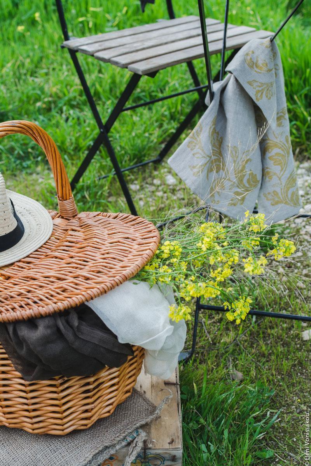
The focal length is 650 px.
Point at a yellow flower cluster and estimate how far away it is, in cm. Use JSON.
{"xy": [213, 262], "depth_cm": 103.3}
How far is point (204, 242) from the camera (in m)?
1.045
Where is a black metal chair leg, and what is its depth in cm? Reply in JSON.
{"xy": [103, 134], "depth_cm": 151.3}
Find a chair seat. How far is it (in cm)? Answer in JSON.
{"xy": [163, 44], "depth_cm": 146.4}
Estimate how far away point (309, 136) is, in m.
1.913
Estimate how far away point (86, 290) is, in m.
0.986
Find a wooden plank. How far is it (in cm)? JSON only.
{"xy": [193, 53], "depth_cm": 140.2}
